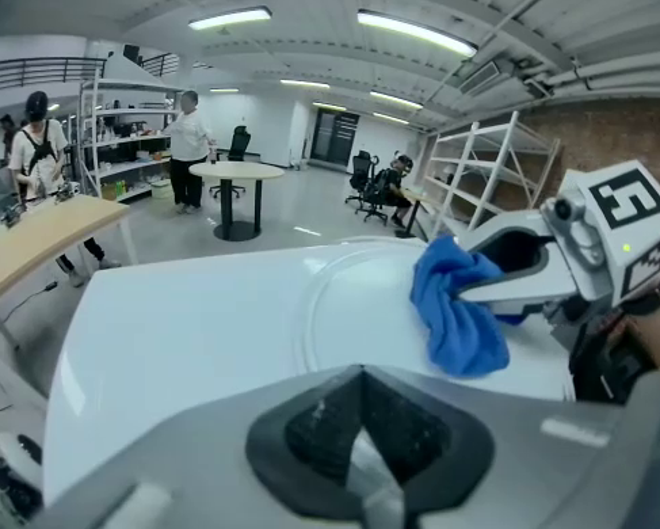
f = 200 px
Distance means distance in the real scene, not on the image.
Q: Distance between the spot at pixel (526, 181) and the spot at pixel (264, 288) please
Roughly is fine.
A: 2.4 meters
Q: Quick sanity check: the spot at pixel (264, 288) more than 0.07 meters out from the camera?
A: yes
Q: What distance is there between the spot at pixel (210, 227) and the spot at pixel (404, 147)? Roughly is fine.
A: 5.3 meters
